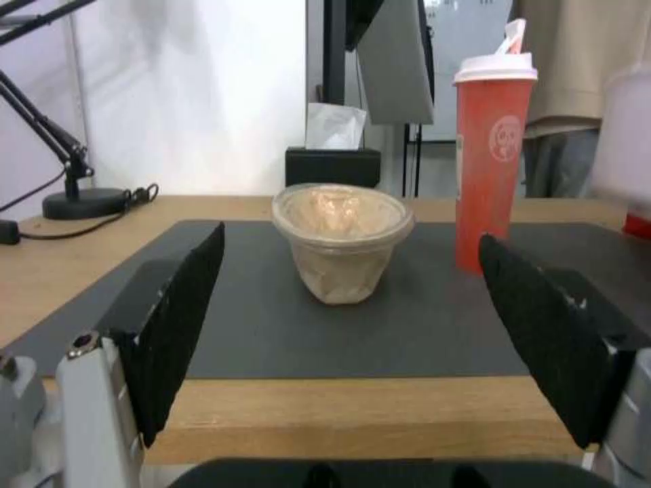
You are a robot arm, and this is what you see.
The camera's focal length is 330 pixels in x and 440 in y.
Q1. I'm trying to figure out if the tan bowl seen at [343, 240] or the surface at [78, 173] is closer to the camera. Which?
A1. the tan bowl seen at [343, 240]

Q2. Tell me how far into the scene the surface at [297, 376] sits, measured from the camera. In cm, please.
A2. 24.4 centimeters

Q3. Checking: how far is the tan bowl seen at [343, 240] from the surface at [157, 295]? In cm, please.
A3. 19.0 centimeters

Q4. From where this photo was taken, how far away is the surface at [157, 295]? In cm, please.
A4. 8.8 centimeters

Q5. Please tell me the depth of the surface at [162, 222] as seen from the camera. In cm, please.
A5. 58.8 centimeters

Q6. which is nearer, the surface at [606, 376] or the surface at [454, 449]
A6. the surface at [606, 376]

